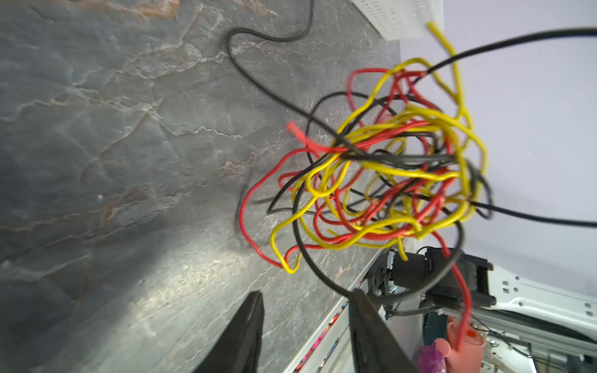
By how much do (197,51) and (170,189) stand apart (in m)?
0.085

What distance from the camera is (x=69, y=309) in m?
0.090

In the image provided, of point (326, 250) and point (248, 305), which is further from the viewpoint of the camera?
point (326, 250)

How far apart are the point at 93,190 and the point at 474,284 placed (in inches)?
17.39

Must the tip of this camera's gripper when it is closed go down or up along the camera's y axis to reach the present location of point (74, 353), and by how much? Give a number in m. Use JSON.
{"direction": "down", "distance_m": 0.018}

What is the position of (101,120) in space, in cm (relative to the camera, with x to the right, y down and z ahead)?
(-9.5, -2.8, 9.9)

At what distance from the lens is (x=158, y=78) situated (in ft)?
0.388

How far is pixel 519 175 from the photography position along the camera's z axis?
0.516 metres

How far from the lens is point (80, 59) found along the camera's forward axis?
0.310ft

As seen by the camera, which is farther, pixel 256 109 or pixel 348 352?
pixel 348 352

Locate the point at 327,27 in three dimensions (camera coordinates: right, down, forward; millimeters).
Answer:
(31, -185, 266)

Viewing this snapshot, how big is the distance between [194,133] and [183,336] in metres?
0.115

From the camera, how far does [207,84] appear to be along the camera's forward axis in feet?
0.461

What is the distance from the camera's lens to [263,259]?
0.174 metres

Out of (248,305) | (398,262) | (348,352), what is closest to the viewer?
(248,305)

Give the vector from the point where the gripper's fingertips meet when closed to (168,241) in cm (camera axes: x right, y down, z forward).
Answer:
(-7.6, -2.0, 2.6)

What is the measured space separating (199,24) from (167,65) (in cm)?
3.8

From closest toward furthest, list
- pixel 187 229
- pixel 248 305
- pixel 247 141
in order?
1. pixel 248 305
2. pixel 187 229
3. pixel 247 141

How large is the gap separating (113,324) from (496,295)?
0.445 m

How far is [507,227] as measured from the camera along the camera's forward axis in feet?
1.791

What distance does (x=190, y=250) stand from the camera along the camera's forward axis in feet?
0.424

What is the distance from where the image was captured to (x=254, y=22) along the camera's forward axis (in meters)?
0.173

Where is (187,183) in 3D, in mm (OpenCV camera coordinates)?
(-70, 0, 129)

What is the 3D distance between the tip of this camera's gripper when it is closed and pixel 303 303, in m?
0.136

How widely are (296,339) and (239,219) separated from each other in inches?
5.19

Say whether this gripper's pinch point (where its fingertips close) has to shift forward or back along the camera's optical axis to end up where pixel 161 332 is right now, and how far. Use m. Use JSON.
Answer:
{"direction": "forward", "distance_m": 0.022}

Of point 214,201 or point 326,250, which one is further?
point 326,250
